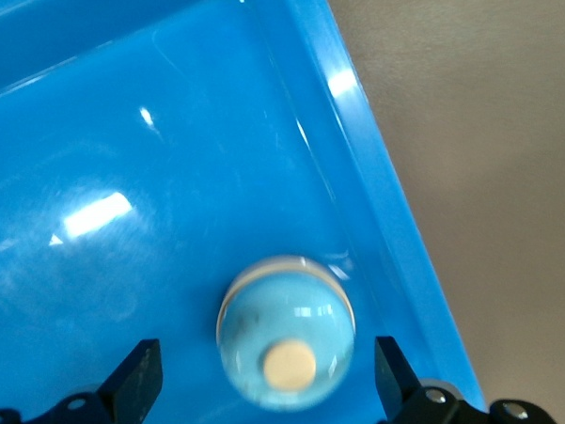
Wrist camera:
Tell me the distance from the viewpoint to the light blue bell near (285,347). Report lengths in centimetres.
14.4 cm

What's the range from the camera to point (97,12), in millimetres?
147 mm

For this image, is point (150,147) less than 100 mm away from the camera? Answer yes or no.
No

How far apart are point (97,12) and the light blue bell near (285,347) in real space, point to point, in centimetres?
15.4 cm

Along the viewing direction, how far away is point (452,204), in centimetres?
17.5 cm

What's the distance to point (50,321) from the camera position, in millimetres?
177 mm

